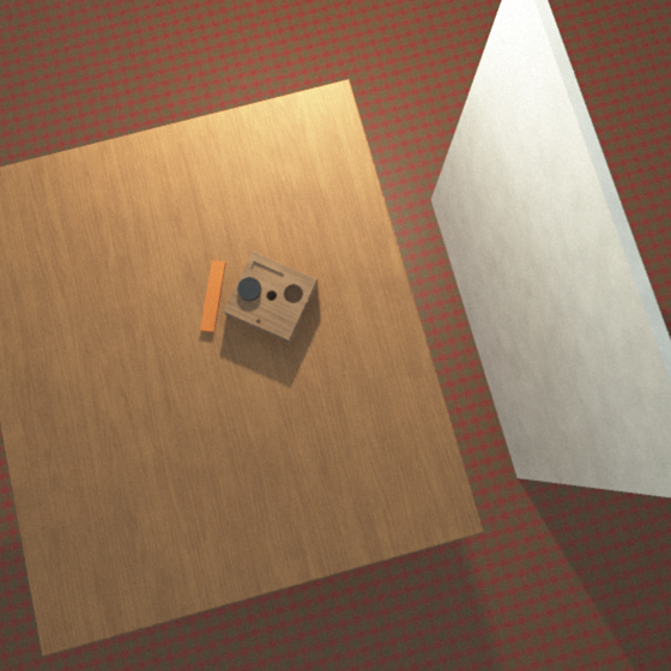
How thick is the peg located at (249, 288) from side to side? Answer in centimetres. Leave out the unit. 4.0
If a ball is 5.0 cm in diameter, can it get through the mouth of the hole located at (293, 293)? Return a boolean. false
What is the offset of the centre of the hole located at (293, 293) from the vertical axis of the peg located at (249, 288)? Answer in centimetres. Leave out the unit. 7.4
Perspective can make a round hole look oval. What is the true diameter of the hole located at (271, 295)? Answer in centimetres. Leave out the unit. 1.8
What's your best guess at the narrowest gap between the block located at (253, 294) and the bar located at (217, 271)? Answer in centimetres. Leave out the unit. 1.5
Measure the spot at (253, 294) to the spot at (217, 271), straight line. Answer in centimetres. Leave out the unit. 8.9
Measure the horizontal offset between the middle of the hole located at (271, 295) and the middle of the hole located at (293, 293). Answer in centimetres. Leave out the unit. 3.7
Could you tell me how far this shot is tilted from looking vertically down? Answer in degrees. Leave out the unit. 10
